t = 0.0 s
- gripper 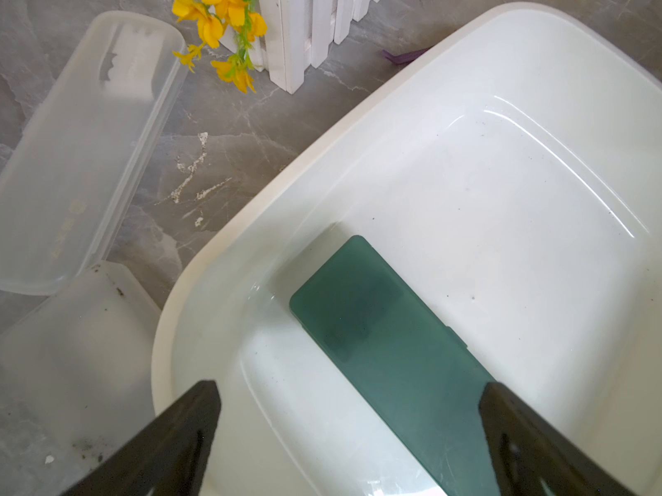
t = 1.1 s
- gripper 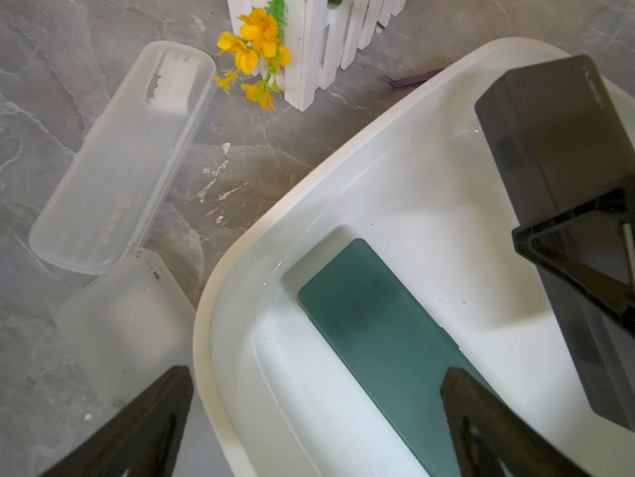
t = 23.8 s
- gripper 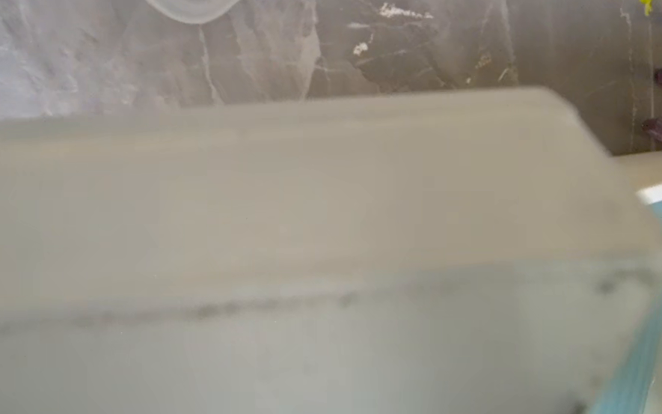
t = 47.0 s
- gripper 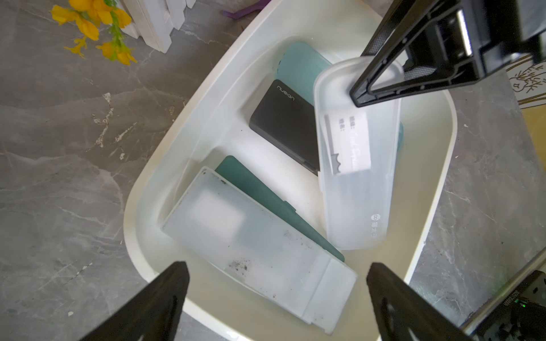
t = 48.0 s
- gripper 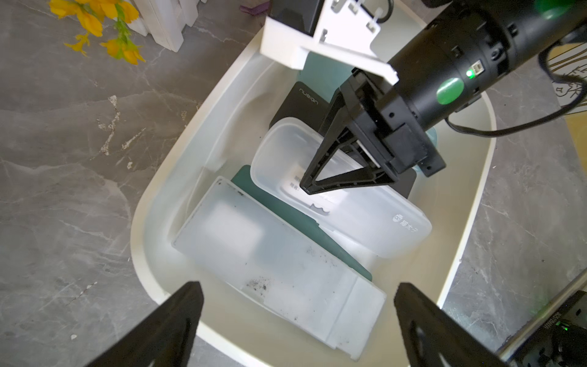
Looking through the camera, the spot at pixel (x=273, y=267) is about 19.5 centimeters away.
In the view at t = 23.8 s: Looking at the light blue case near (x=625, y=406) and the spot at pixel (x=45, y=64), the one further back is the light blue case near (x=625, y=406).
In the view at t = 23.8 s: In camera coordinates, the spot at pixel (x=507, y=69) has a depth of 27.7 centimeters.
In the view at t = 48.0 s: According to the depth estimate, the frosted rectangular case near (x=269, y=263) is 19.4 centimeters from the camera.
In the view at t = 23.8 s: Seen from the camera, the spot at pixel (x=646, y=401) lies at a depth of 44.6 centimeters.
